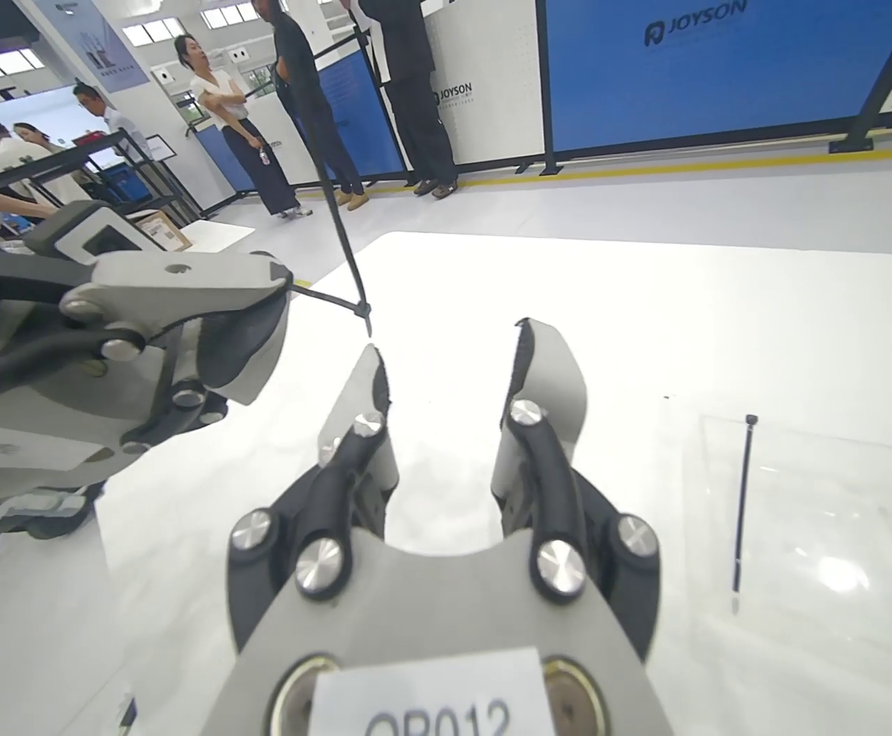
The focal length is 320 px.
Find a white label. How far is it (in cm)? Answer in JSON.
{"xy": [493, 693], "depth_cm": 4.2}
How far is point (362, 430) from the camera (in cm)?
8.5
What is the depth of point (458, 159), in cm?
256.8
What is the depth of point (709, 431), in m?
0.22
